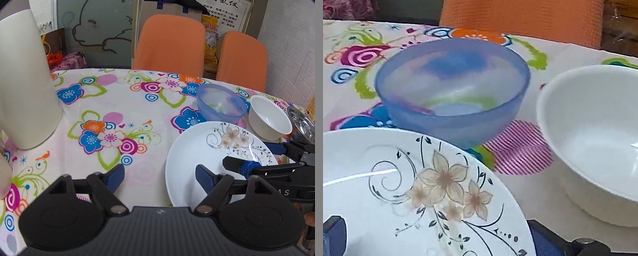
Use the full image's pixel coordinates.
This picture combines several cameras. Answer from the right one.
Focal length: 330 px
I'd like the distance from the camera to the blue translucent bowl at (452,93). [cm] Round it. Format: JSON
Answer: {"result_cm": 26}
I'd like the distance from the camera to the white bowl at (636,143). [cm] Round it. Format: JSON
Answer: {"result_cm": 22}
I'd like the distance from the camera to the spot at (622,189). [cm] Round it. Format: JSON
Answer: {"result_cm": 19}
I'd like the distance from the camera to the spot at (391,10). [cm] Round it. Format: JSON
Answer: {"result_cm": 148}
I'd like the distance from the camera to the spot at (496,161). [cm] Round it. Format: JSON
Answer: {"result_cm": 21}
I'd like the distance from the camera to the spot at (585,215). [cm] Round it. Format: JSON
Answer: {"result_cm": 18}
